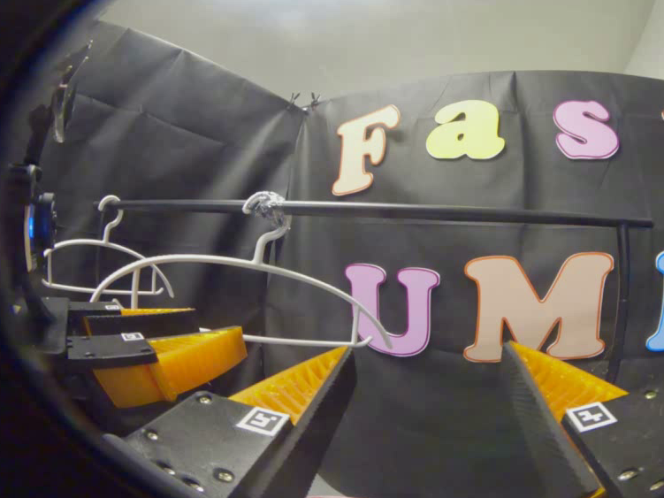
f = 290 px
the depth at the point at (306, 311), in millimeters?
908 millimeters
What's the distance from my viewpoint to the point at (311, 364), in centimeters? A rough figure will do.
14 centimeters
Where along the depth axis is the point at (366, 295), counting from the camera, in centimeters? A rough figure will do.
79 centimeters
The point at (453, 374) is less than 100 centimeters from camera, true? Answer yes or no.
yes
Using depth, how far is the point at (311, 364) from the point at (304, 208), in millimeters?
222 millimeters
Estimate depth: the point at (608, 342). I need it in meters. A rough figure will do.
0.36 meters
